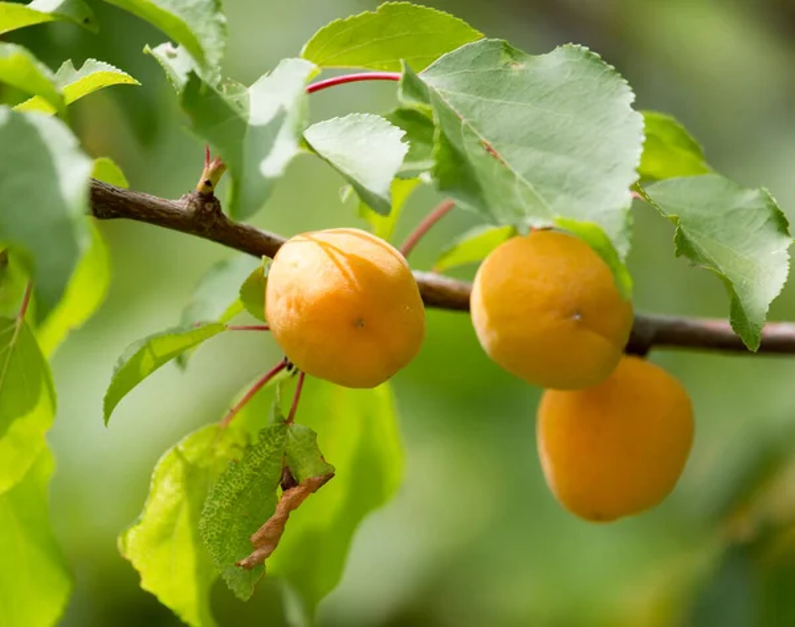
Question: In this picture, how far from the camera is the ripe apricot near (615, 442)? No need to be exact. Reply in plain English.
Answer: Measured from the camera, the ripe apricot near (615, 442) is 46 centimeters away.

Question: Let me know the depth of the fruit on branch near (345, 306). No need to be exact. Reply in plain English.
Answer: The camera sees the fruit on branch near (345, 306) at a depth of 39 centimeters.

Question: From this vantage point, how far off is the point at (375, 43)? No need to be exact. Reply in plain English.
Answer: The point at (375, 43) has a depth from the camera of 43 centimeters.

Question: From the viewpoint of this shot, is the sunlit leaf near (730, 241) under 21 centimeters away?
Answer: No.

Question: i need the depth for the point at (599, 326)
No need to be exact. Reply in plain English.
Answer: The point at (599, 326) lies at roughly 42 centimeters from the camera.

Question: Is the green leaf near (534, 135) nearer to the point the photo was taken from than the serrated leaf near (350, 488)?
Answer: Yes.

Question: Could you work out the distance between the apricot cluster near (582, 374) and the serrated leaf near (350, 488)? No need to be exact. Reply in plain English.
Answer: The vector from the apricot cluster near (582, 374) to the serrated leaf near (350, 488) has a length of 12 centimeters.

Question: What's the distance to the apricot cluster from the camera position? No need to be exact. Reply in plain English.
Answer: Looking through the camera, the apricot cluster is about 42 centimeters away.

